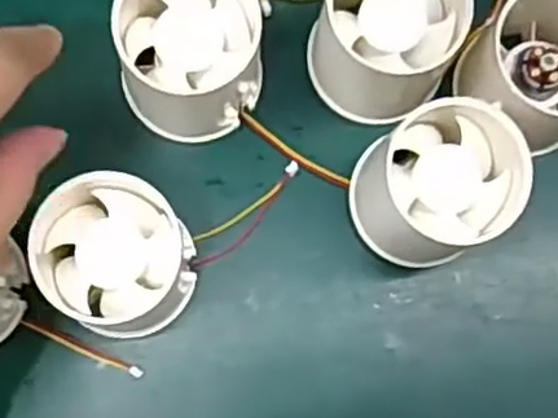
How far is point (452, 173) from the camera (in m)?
0.295
